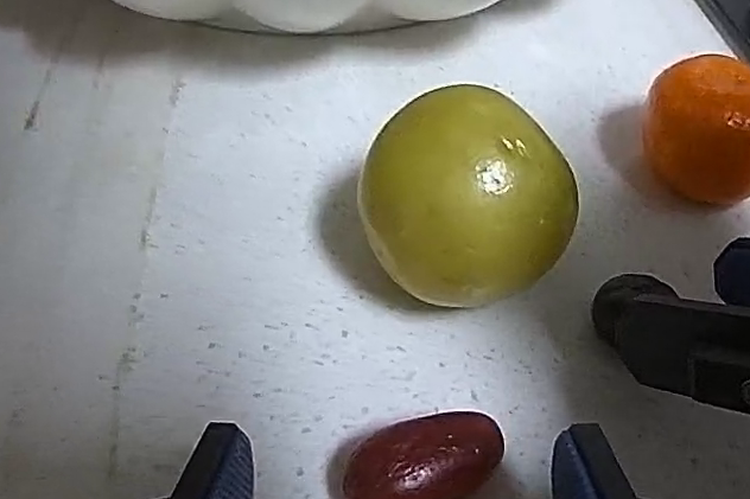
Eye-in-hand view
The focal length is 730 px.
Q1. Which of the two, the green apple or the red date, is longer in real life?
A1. The green apple.

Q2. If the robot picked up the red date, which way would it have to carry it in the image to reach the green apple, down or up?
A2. Up.

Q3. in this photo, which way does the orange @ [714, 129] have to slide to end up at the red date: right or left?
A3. Left.

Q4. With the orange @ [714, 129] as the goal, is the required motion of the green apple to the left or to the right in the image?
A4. Right.

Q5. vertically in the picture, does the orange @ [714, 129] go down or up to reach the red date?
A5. Down.

